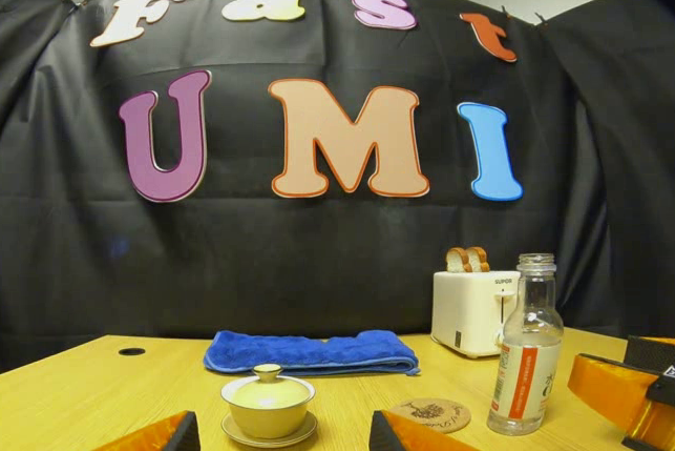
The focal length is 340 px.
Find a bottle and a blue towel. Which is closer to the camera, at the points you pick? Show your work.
Bottle: at (532, 330), depth ≈ 23.7 cm
Blue towel: at (368, 353), depth ≈ 49.9 cm
Comparison: 23.7 < 49.9
Closer to the camera: bottle
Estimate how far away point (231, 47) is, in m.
0.652
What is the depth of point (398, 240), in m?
0.707
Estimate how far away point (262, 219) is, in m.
0.697
